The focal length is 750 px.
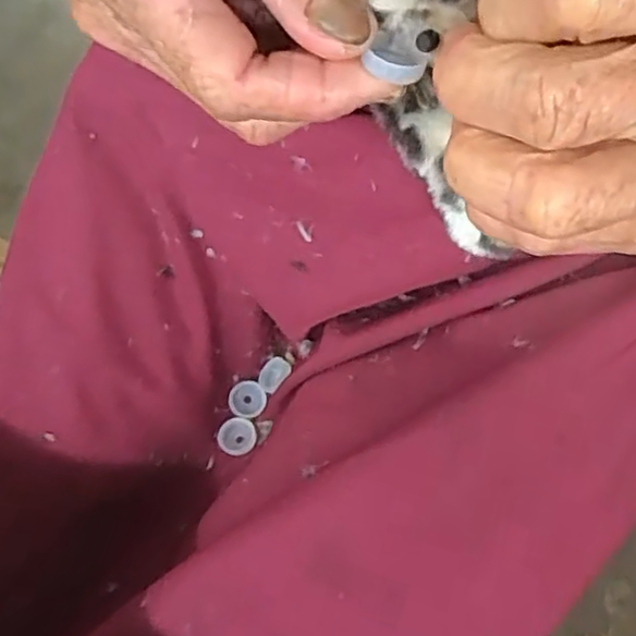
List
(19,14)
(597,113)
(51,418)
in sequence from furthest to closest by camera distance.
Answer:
(19,14) → (51,418) → (597,113)

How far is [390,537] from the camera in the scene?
9.74 inches

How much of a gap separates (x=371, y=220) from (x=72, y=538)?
18.0cm

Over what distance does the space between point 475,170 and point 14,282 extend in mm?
253

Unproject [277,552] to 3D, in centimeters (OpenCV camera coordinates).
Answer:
(-1.2, 7.5, 24.9)

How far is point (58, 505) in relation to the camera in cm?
32.3

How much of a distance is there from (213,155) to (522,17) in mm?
168

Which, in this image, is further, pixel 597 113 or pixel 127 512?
pixel 127 512

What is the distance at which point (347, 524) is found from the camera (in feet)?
0.805

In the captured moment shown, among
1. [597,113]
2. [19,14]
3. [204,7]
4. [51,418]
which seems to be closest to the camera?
[597,113]

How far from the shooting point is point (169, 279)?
1.102 ft

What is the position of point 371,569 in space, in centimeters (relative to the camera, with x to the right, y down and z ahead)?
(1.9, 8.1, 24.8)

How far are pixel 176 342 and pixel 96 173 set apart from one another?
84 millimetres

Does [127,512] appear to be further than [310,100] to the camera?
Yes

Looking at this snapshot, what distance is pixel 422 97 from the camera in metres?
0.195

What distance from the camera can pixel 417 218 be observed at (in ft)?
0.849

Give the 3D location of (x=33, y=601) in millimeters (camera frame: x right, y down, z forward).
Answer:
(-110, 111, 320)

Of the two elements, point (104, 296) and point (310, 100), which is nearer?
point (310, 100)

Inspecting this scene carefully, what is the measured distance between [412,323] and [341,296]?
0.106ft

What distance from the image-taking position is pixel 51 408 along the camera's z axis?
12.77 inches

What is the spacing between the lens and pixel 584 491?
260 millimetres

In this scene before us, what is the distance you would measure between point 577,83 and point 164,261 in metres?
0.232

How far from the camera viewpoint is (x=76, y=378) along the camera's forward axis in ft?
1.070
